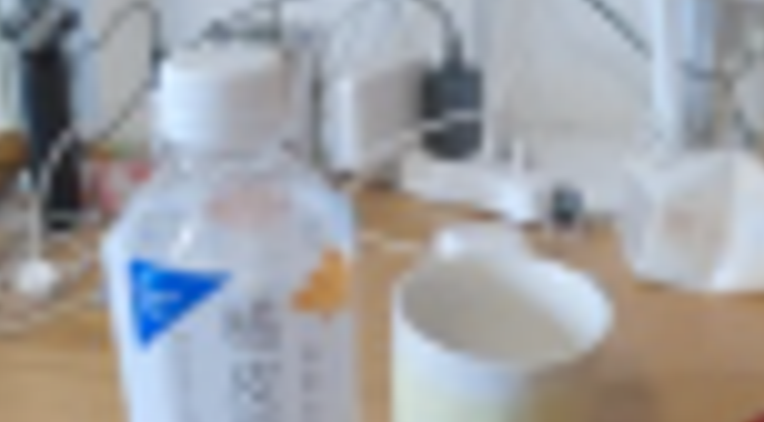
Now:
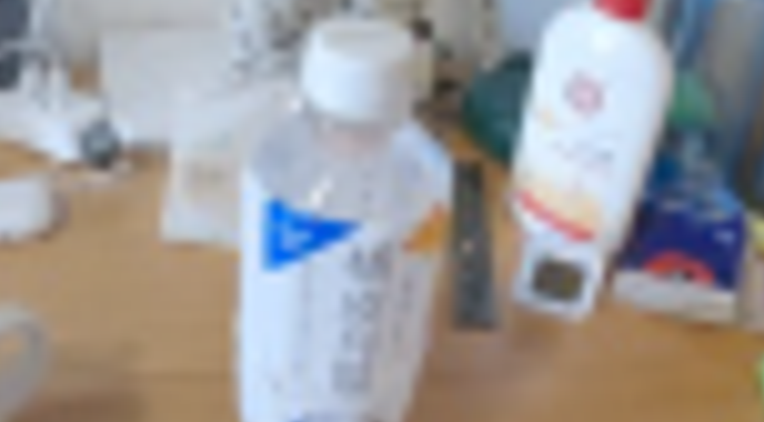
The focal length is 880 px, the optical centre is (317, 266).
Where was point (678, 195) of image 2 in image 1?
out of view
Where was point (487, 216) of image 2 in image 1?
out of view
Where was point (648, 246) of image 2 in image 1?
out of view
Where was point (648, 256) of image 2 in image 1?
out of view
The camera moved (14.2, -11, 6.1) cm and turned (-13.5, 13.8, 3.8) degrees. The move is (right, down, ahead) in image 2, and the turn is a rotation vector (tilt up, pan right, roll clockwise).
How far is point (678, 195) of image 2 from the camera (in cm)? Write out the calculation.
Same point in image 1: out of view, so can't triangulate
Depth ≈ 48.5 cm
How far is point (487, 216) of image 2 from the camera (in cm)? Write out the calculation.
Same point in image 1: out of view, so can't triangulate
Depth ≈ 51.2 cm
